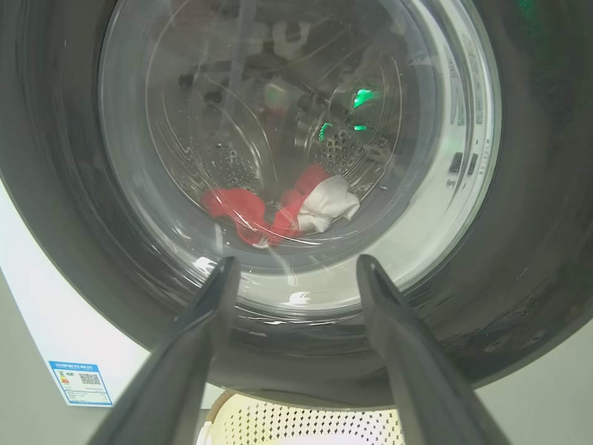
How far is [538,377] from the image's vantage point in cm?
61.2

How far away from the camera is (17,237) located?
29.7 centimetres

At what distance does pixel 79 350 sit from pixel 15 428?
8.42 inches

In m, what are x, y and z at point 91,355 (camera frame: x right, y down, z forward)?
(-0.275, 0.178, 0.399)

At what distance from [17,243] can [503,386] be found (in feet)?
2.661

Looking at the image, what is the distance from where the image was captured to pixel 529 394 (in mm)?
574

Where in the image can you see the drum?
(336, 148)

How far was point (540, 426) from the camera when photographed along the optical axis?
0.523m

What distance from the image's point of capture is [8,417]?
17.82 inches

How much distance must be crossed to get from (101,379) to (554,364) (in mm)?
876

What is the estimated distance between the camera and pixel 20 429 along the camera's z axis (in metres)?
0.442

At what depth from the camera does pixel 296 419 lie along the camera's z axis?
1.487 feet

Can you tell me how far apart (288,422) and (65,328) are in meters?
0.333

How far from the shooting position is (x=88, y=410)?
47.6 cm

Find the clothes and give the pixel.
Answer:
[248, 214]

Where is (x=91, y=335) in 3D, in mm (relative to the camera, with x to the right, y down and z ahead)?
(-262, 145, 380)
